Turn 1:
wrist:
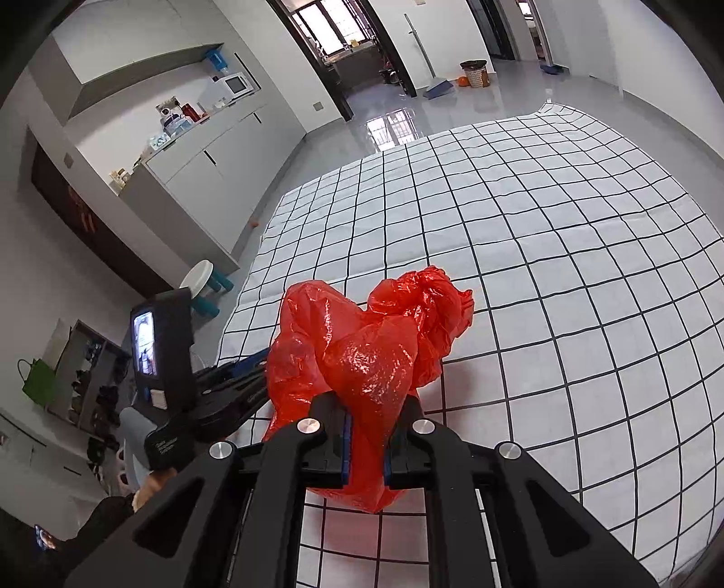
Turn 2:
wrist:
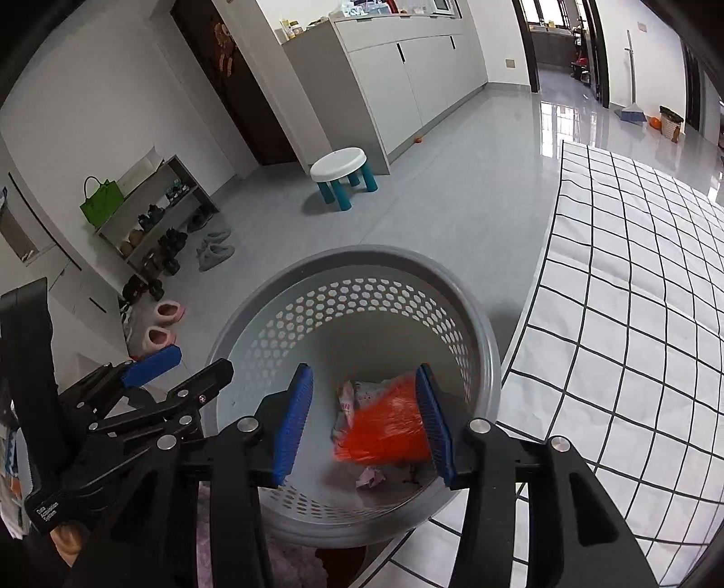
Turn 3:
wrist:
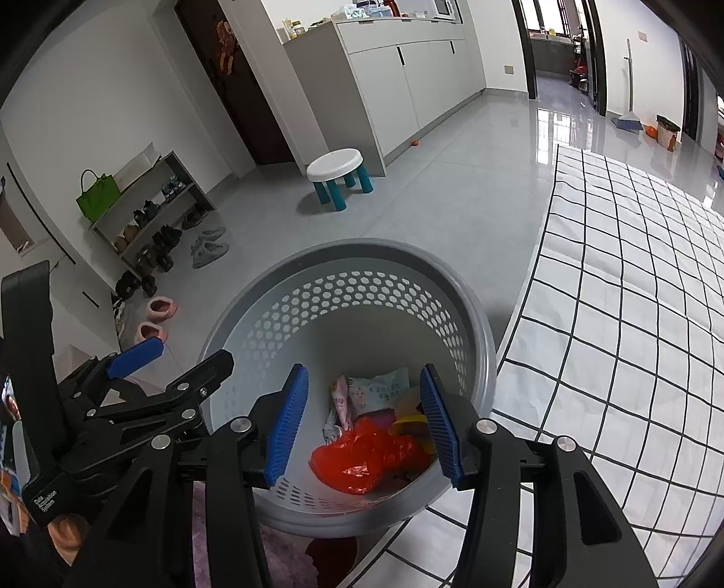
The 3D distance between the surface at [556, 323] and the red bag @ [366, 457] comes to 23.4 cm.
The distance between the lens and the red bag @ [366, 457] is 27.8 cm.
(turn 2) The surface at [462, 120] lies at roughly 149.3 cm from the camera.
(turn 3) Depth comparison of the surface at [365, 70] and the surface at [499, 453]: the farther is the surface at [365, 70].
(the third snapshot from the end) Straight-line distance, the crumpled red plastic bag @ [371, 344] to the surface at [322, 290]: 4.5 cm.
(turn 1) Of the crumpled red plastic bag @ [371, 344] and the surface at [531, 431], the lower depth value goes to the crumpled red plastic bag @ [371, 344].
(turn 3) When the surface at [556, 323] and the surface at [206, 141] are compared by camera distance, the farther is the surface at [206, 141].
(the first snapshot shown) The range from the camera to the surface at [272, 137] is 198.1 cm.
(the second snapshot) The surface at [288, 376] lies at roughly 34.0 cm from the camera.
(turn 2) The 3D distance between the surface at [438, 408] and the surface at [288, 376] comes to 28.3 cm.
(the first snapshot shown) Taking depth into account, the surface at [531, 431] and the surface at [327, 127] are 327.0 cm apart.
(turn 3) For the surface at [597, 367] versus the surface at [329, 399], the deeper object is the surface at [329, 399].
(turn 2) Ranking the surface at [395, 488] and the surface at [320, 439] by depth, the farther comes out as the surface at [320, 439].
